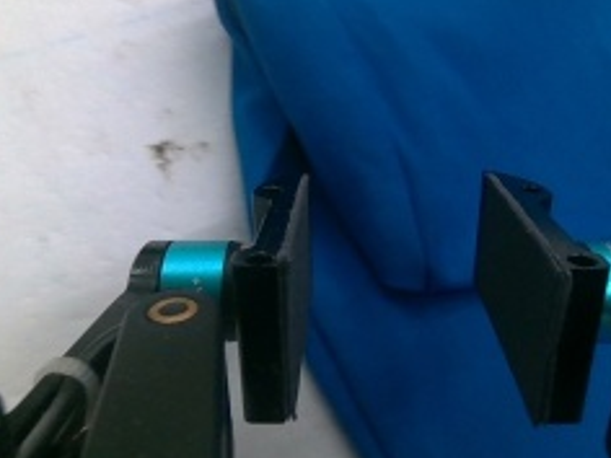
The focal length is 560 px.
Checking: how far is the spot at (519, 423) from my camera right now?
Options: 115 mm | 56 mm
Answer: 115 mm
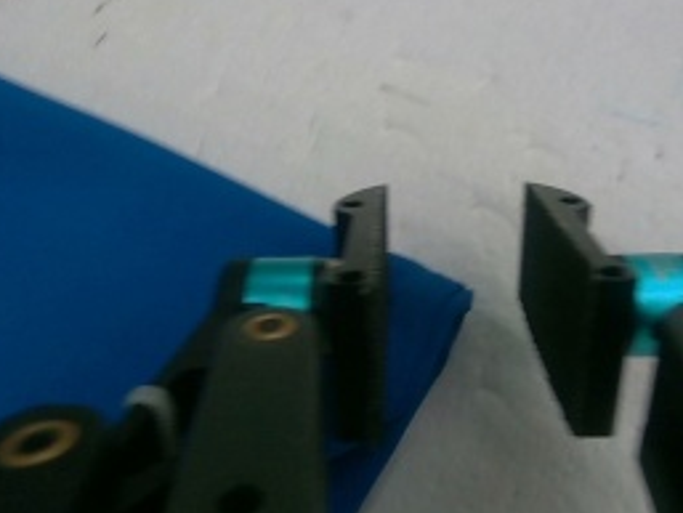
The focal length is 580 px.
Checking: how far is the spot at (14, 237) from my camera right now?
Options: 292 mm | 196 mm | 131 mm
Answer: 131 mm
